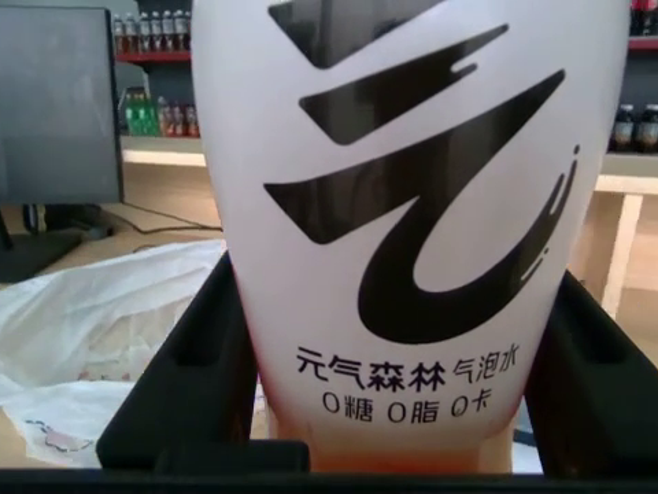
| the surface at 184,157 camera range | 66 cm |
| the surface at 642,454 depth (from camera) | 6 cm |
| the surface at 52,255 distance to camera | 72 cm |
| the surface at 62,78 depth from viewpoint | 61 cm |
